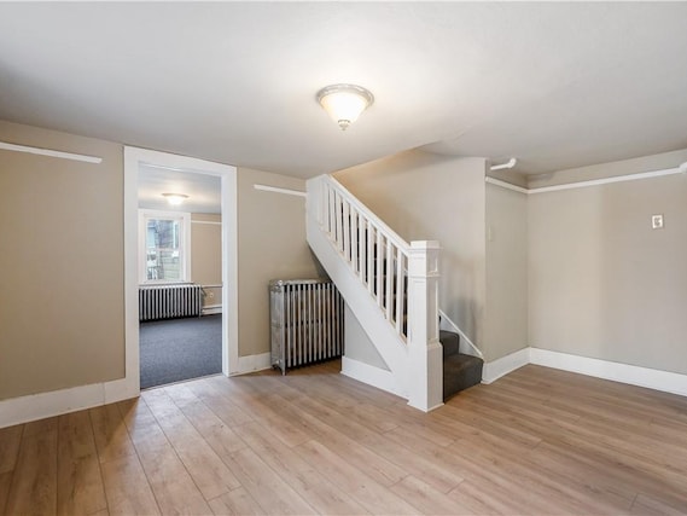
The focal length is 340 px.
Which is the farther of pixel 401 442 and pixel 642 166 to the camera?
pixel 642 166

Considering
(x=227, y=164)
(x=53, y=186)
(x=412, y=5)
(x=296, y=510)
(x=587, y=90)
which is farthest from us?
(x=227, y=164)

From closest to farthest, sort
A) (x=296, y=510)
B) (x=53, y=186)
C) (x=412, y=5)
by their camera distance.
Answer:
1. (x=412, y=5)
2. (x=296, y=510)
3. (x=53, y=186)

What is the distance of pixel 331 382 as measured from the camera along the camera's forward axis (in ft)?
11.0

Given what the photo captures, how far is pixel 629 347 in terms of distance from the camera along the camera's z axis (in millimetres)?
3250

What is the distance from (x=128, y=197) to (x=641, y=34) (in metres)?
3.61

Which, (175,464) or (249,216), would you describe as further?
(249,216)

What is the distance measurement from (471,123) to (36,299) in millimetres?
3519

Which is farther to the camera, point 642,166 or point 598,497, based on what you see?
point 642,166

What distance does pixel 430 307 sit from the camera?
9.02 ft

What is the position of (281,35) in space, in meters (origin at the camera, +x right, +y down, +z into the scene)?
(-0.27, -0.99, 1.51)

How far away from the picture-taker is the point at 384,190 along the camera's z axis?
4379 millimetres

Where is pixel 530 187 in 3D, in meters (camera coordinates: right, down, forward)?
(2.28, -0.85, 3.98)

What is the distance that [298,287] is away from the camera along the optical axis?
3.77m

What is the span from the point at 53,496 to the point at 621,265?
4.72 m

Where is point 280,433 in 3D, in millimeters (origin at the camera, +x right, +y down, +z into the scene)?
(-433, 1226, 2379)

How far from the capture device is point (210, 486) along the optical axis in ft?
5.99

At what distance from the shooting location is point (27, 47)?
5.39 ft

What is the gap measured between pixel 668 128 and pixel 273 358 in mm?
4161

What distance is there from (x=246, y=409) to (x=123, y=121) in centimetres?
237

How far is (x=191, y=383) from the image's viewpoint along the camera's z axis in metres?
3.38

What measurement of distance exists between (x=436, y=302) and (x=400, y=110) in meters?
1.52

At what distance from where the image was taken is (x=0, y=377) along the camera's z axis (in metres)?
2.51
